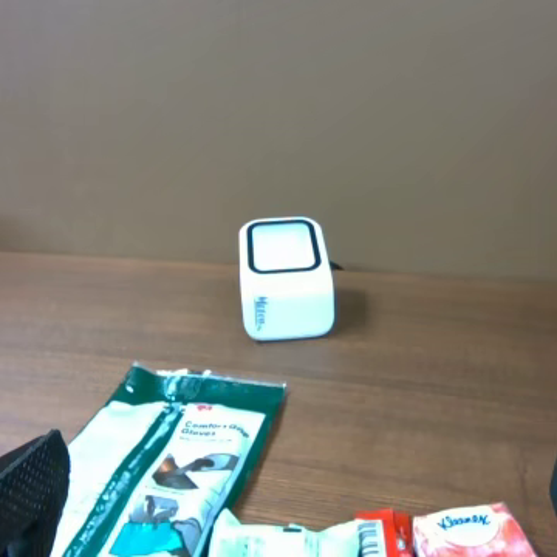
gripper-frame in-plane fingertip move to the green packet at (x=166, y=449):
10 centimeters left; 18 centimeters down
